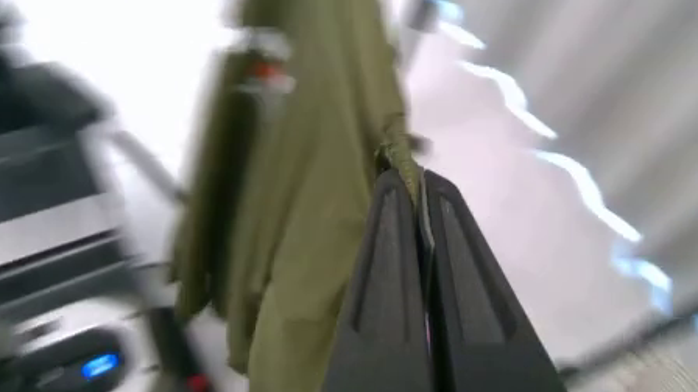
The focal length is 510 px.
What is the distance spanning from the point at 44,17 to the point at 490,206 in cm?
131.8

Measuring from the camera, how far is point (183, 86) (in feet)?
4.551

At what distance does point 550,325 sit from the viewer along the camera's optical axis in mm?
1238

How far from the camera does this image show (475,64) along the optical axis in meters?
1.745

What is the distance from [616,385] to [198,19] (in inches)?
56.26

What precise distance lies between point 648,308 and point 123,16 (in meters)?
1.678

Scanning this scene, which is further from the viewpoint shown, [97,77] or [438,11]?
[438,11]

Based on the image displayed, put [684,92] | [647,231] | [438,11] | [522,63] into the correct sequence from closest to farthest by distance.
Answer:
[684,92], [647,231], [522,63], [438,11]

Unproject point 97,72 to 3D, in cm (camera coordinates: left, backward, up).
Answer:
(65.6, -134.1, 32.3)

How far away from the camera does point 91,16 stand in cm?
143.2

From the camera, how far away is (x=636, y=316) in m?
1.308

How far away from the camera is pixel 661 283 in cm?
136.9

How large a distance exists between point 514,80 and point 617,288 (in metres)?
0.750

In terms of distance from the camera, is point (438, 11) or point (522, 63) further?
point (438, 11)

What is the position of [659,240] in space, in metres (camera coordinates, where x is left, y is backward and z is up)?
(-0.840, -1.322, -0.120)

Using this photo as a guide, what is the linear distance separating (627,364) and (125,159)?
1.135 meters

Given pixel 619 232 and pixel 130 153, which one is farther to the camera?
pixel 619 232

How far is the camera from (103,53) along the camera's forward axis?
137.8 centimetres

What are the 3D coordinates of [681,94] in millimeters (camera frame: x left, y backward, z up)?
(-827, -1214, 254)

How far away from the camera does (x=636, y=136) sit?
4.419ft

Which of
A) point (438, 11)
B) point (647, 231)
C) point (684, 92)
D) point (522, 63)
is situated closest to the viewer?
point (684, 92)

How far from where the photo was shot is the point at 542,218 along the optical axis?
56.14 inches

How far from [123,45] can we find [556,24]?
4.088 feet
